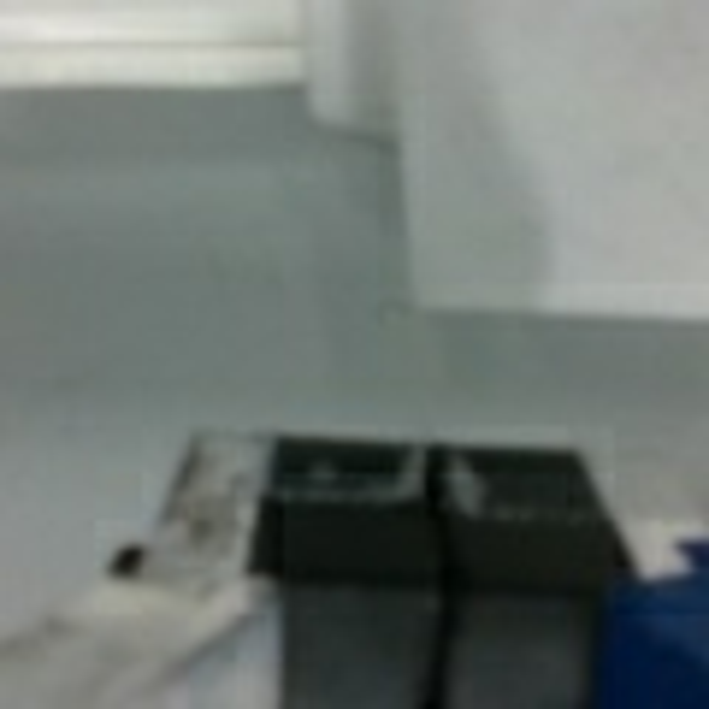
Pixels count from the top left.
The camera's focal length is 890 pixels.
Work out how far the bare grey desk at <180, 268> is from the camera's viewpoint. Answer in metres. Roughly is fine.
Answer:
It's roughly 0.09 metres from the lens.
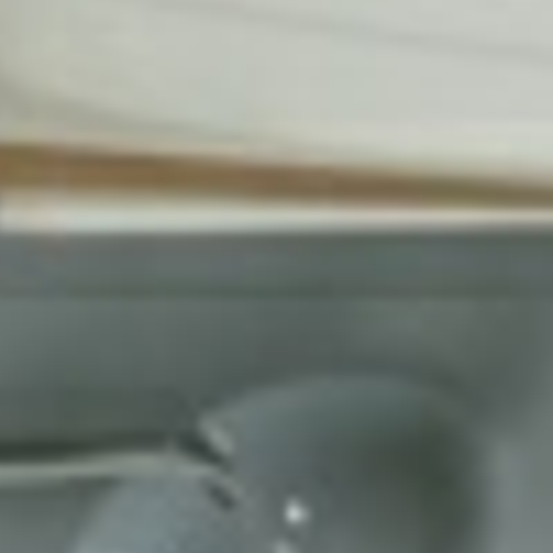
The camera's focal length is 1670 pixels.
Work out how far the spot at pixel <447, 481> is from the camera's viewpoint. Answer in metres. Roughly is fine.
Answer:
It's roughly 0.45 metres from the lens.
